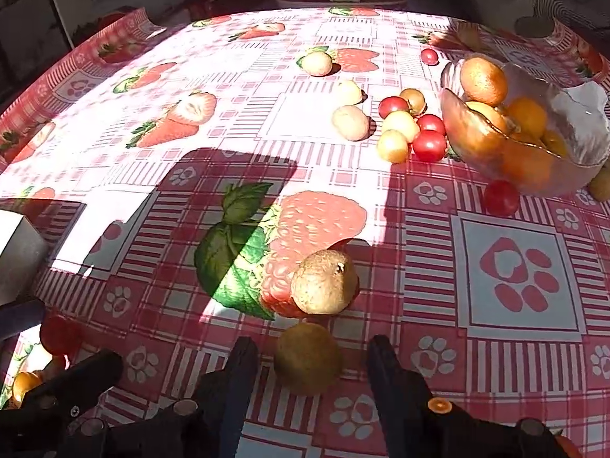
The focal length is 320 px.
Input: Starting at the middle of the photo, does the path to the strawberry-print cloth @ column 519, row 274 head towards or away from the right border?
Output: towards
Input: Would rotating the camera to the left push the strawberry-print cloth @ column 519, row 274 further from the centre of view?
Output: yes
